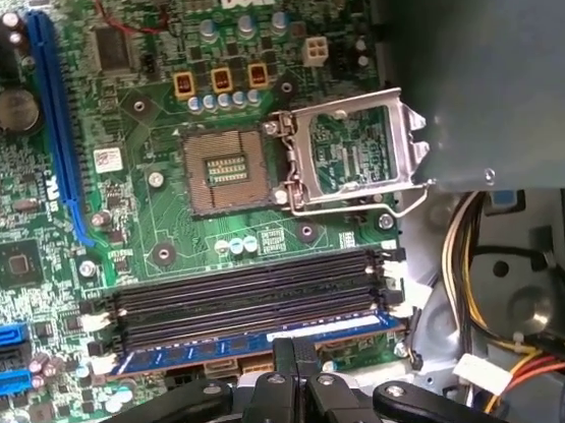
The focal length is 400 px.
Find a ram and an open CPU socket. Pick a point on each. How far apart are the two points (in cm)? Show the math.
Ram: pixel (208, 349), depth: about 18.6 cm
Open CPU socket: pixel (227, 174), depth: about 20.7 cm
Gap in the image plane: about 8.4 cm
Depth gap = 20.7 - 18.6 = 2.1 cm
Straight-line distance = sqrt(gap in the image plane^2 + depth gap^2) = sqrt(8.4^2 + 2.1^2) = 8.7 cm
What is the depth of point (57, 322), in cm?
20.4
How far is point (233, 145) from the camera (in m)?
0.205
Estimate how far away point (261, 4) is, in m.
0.203
